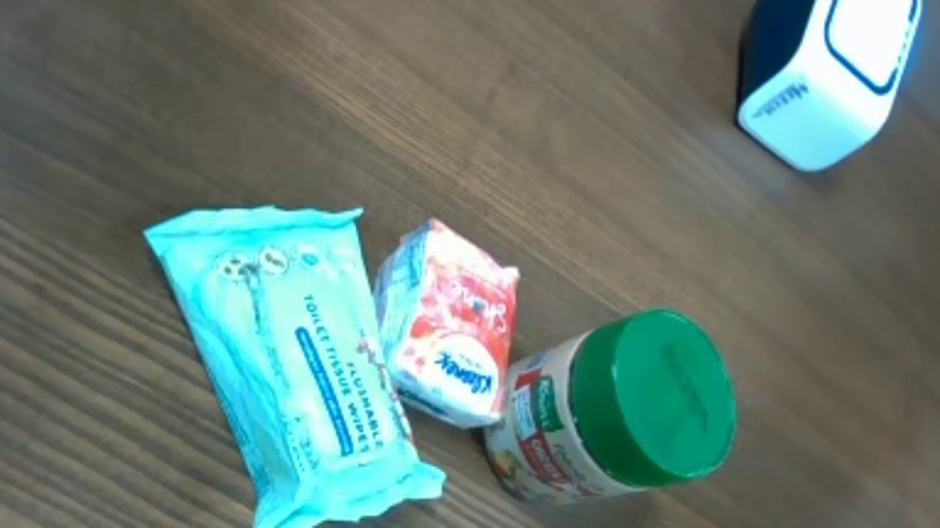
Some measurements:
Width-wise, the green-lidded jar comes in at 2.5 in.
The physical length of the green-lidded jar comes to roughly 4.0 in.
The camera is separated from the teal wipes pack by 11.2 in.
